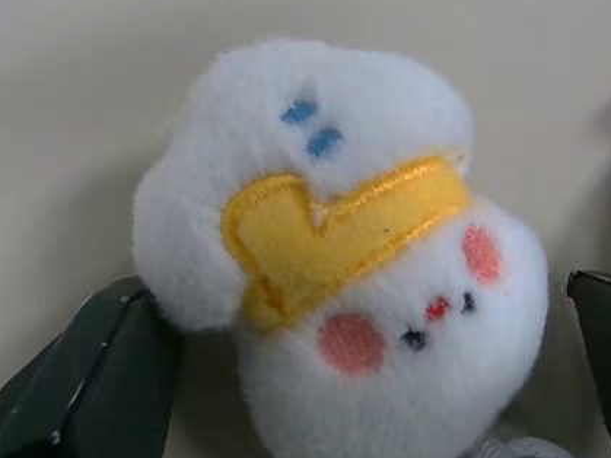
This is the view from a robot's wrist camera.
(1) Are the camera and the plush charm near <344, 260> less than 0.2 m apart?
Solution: yes
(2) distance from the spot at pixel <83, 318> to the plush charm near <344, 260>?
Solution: about 0.034 m
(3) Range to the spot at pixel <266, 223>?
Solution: about 0.078 m
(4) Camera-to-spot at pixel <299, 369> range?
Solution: about 0.078 m
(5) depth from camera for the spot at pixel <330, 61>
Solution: about 0.089 m
